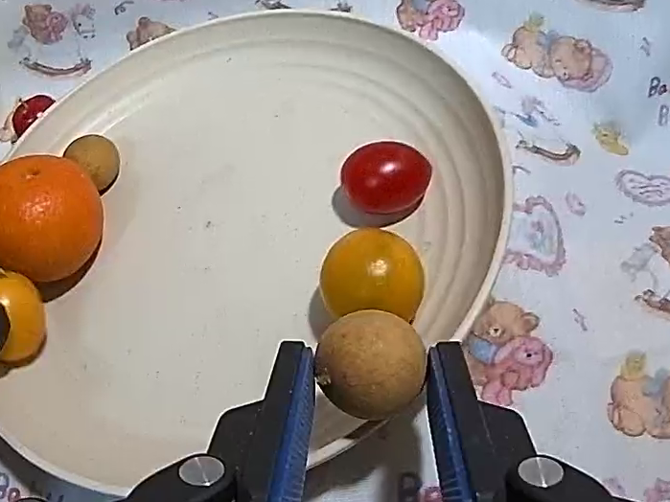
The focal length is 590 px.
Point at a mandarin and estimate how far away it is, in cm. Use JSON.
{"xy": [37, 218], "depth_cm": 16.8}
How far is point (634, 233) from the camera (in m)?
0.195
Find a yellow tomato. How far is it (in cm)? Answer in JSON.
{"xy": [373, 273], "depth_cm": 15.1}
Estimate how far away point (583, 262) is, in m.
0.187
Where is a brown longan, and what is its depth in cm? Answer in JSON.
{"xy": [371, 362], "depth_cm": 11.2}
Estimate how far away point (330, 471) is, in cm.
14.6
